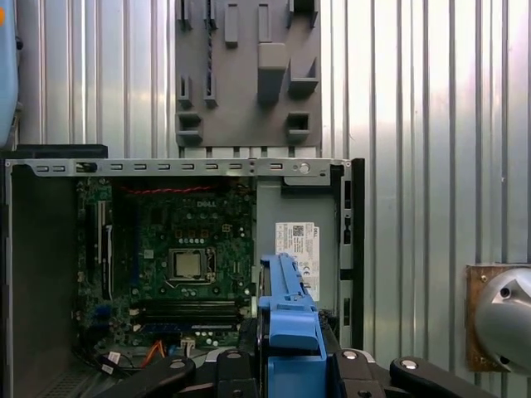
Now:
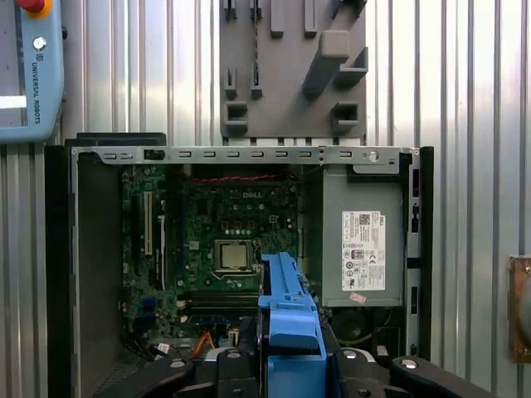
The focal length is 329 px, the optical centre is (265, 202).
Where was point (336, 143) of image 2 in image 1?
[291, 152]
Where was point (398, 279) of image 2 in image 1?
[332, 291]
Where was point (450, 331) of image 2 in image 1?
[408, 340]
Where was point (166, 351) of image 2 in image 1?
[116, 361]
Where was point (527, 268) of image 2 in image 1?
[483, 276]
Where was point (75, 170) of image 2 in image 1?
[8, 182]
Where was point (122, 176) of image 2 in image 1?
[77, 185]
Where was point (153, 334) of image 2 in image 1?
[108, 343]
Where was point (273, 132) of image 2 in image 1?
[228, 141]
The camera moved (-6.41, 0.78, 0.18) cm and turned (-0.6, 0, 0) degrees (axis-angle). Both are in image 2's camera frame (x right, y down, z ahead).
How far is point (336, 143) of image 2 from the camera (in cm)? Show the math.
Same point in image 1: (291, 152)
Lens distortion: small
Corrected for the turn = (291, 152) rotated by (0.6, 0, 0) degrees = (291, 148)
Parallax in x = 291 − 336 = -45 px
Pixels from centre = 291 − 265 = 26 px
Depth = (focal length × move right − pixels from centre × move ahead) / parallax = (329 × (-6.41) − 26 × 0.18) / (-45) = (-2108.89 − 4.68) / (-45) = -2113.57 / (-45) = 47.0 cm
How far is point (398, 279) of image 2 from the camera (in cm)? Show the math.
Same point in image 1: (332, 291)
Lens distortion: small
Corrected for the turn = (332, 291) rotated by (0.6, 0, 0) degrees = (332, 287)
Parallax in x = 332 − 398 = -66 px
Pixels from centre = 332 − 265 = 67 px
Depth = (focal length × move right − pixels from centre × move ahead) / parallax = (329 × (-6.41) − 67 × 0.18) / (-66) = (-2108.89 − 12.06) / (-66) = -2120.95 / (-66) = 32.1 cm
